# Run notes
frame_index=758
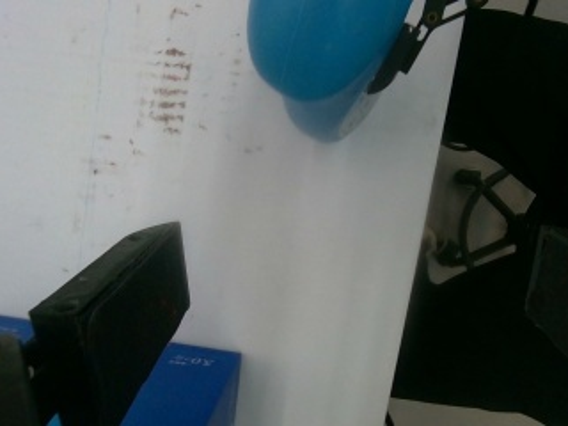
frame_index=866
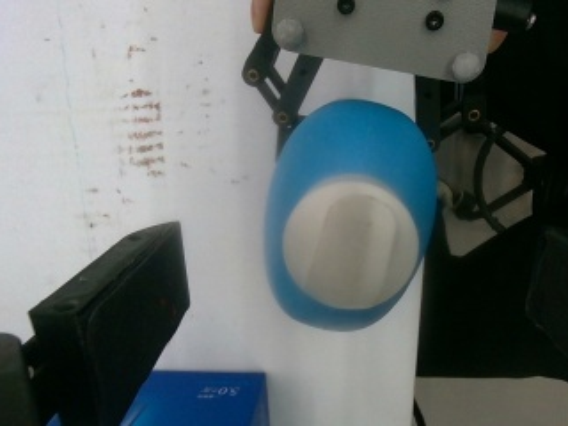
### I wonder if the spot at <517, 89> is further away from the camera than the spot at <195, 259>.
yep

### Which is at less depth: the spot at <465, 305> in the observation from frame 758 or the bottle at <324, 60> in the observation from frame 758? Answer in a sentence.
Of the spot at <465, 305> in the observation from frame 758 and the bottle at <324, 60> in the observation from frame 758, the camera is closer to the bottle at <324, 60> in the observation from frame 758.

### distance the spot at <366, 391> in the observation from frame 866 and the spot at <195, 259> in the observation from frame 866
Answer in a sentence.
Between the spot at <366, 391> in the observation from frame 866 and the spot at <195, 259> in the observation from frame 866, the distance is 20.2 cm.

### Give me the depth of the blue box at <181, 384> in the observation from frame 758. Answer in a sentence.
The range from the camera to the blue box at <181, 384> in the observation from frame 758 is 28.8 cm.

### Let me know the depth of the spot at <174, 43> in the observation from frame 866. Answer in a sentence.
The spot at <174, 43> in the observation from frame 866 lies at roughly 32.3 cm from the camera.

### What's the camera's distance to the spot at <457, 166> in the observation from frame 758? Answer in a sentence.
By my estimate, the spot at <457, 166> in the observation from frame 758 is 113.2 cm from the camera.

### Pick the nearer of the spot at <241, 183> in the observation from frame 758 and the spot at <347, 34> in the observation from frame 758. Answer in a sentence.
Looking at the spot at <241, 183> in the observation from frame 758 and the spot at <347, 34> in the observation from frame 758, what sits nearer the lens is the spot at <347, 34> in the observation from frame 758.

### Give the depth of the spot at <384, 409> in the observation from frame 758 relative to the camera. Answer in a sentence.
Along the camera's viewing axis, the spot at <384, 409> in the observation from frame 758 is 34.5 cm out.

